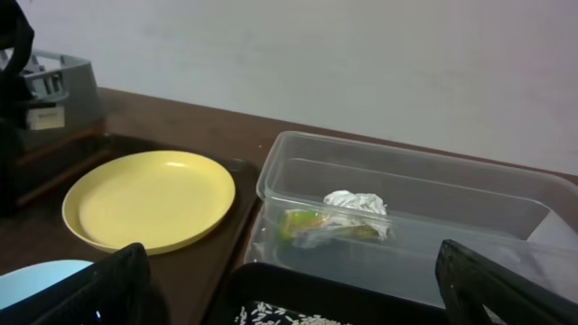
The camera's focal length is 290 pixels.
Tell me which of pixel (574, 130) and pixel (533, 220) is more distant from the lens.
Pixel (574, 130) lies farther out.

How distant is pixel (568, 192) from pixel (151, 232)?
Close to 44.2 cm.

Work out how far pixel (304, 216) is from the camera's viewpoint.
Close to 28.2 cm.

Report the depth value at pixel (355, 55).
The camera is 54.1 cm from pixel (355, 55).

